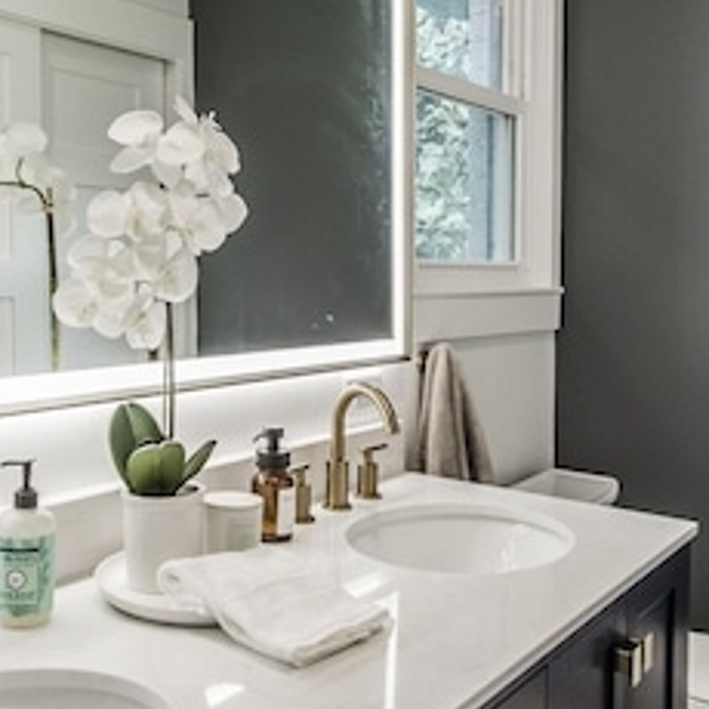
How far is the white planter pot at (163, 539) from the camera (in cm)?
112.4
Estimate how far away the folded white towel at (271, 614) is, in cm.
103.9
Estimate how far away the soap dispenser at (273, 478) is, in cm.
140.7
